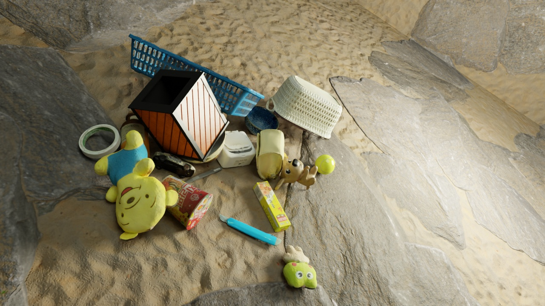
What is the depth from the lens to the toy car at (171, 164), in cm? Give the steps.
Edge pixels: (152, 157), (194, 173)
Real size across the line of sight ≈ 11.5 cm
Apparent size = √((194 - 152)² + (173 - 157)²) = 45 px
Focal length ≈ 390 px
Distance from the camera = focal length × real size / apparent size = 390 × 11.5 / 45 = 99.7 cm
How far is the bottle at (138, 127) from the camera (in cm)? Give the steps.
Edge pixels: (130, 111), (149, 156)
Real size across the line of sight ≈ 12.6 cm
Apparent size = √((149 - 130)² + (156 - 111)²) = 49 px
Distance from the camera = focal length × real size / apparent size = 390 × 12.6 / 49 = 100.3 cm
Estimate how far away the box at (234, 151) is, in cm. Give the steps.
Edge pixels: (218, 155), (255, 155)
Real size across the line of sight ≈ 10.5 cm
Apparent size = 255 - 218 = 37 px
Distance from the camera = focal length × real size / apparent size = 390 × 10.5 / 37 = 110.7 cm
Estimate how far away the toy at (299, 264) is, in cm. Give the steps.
Edge pixels: (299, 246), (299, 287)
Real size across the line of sight ≈ 10.4 cm
Apparent size = 287 - 246 = 41 px
Distance from the camera = focal length × real size / apparent size = 390 × 10.4 / 41 = 98.9 cm
